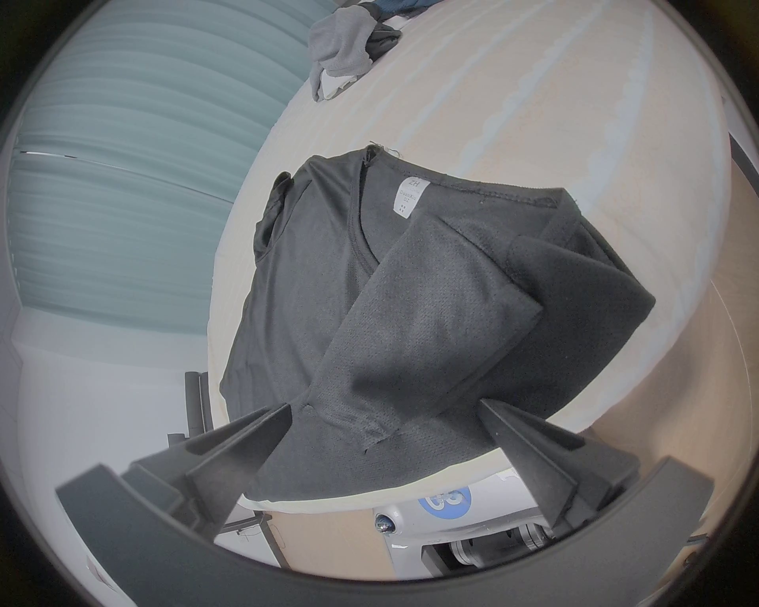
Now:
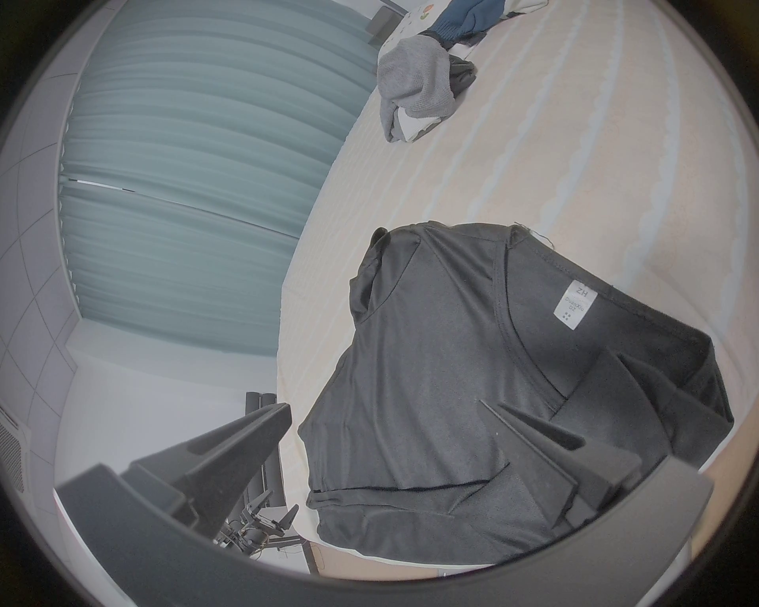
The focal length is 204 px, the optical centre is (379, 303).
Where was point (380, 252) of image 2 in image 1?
[282, 195]
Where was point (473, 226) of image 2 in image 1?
[346, 155]
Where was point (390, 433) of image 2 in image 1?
[274, 358]
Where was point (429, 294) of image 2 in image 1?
[309, 220]
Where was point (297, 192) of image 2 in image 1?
[240, 156]
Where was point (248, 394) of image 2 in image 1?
[187, 374]
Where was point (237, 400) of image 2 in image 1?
[177, 382]
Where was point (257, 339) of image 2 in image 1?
[194, 315]
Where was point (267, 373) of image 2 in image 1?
[202, 350]
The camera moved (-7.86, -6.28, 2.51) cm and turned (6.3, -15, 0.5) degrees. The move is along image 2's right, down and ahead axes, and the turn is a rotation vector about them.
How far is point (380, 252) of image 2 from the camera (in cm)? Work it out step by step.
Match in image 1: (282, 195)
Lens distortion: too large to triangulate
Depth ≈ 31.6 cm
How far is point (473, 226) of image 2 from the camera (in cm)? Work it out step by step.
Match in image 1: (346, 155)
Lens distortion: too large to triangulate
Depth ≈ 18.7 cm
